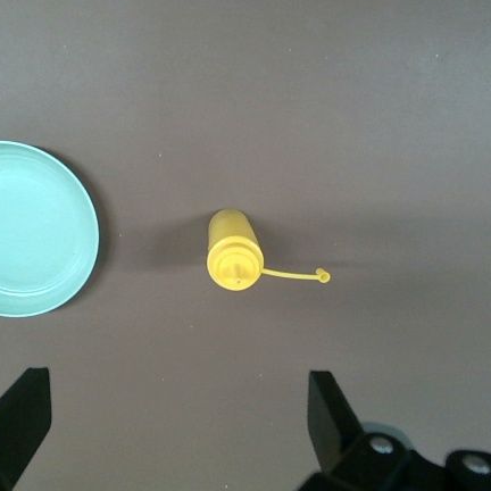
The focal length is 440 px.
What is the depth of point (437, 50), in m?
0.46
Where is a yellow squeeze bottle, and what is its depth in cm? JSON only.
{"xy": [235, 260], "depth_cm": 35.4}
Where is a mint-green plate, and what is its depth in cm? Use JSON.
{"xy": [8, 221], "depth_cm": 49.5}
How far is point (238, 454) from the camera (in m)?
0.57
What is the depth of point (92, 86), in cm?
46.9
